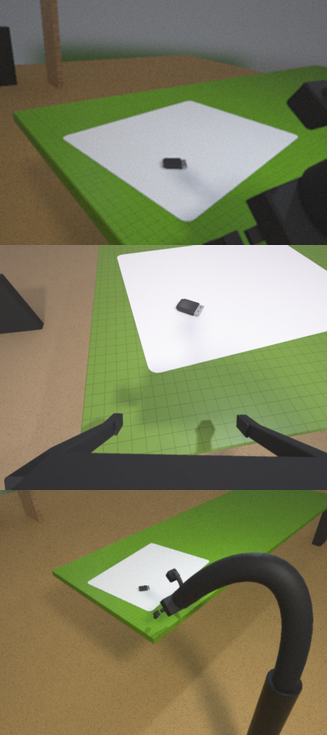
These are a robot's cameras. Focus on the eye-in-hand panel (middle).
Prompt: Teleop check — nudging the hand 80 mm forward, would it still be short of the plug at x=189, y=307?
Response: yes

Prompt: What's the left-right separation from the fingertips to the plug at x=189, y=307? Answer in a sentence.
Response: The TCP must translate sideways to align with the plug at x=189, y=307, by 26 mm to the right.

